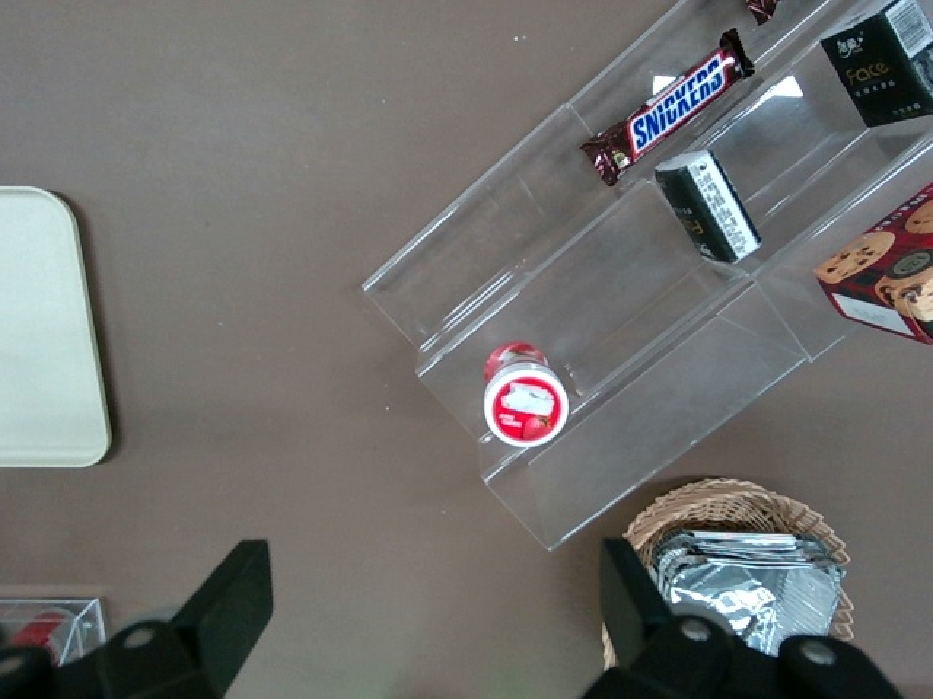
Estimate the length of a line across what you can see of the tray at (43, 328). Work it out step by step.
Actual span ≈ 26.6 cm
Edges: (56, 195), (56, 468)
Span in pixels = 468 - 195 = 273 px
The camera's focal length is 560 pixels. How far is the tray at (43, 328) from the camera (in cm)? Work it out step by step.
Depth = focal length · actual span / span in pixels = 560 · 26.6 / 273 = 54.6 cm
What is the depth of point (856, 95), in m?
0.383
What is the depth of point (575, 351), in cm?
50.1
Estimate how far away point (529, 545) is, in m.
0.585
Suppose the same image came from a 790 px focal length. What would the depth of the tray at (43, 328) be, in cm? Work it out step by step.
Depth = focal length · actual span / span in pixels = 790 · 26.6 / 273 = 77.0 cm
